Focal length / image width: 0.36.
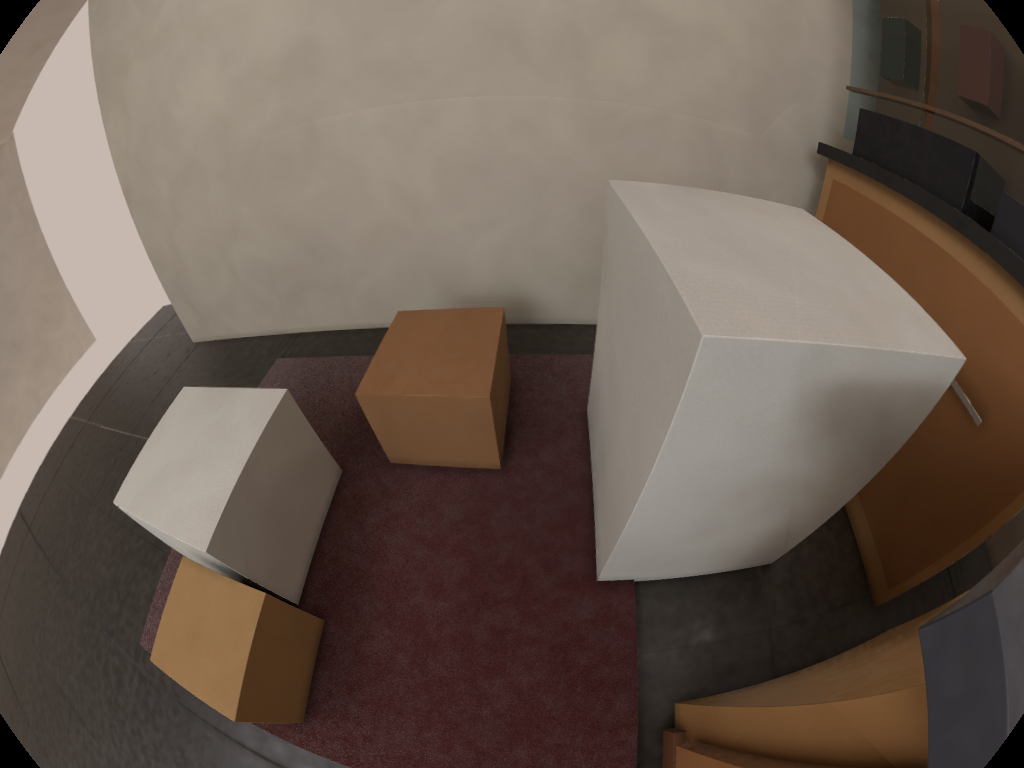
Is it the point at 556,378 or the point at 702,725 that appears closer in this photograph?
the point at 702,725

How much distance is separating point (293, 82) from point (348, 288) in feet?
3.302

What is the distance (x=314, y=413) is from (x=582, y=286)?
124.3 cm

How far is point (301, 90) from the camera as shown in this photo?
935 millimetres

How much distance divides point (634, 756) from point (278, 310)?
92.36 inches

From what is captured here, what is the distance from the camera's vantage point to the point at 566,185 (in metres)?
1.225

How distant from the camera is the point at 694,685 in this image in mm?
611

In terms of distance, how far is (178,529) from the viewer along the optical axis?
0.542 m

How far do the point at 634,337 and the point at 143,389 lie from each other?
2.904 meters

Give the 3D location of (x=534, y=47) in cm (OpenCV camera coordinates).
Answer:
(7.5, -112.5, 86.1)

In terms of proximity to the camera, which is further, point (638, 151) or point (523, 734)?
point (638, 151)

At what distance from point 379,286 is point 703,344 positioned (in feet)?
5.151

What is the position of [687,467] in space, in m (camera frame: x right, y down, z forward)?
(0.235, 0.112, 0.445)

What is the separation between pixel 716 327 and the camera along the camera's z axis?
1.007 feet

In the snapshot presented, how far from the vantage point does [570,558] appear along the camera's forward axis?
892mm

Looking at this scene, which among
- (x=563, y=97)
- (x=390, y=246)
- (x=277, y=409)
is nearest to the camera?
(x=277, y=409)

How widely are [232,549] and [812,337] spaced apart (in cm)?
107.3

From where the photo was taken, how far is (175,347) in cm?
191.7

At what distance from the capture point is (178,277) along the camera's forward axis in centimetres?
153.9

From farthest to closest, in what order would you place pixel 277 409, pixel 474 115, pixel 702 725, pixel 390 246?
pixel 390 246 → pixel 474 115 → pixel 277 409 → pixel 702 725

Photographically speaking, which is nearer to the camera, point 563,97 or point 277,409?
point 277,409

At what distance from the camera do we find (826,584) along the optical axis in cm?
70.5

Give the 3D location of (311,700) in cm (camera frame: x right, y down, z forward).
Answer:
(-51.7, 81.6, 59.2)
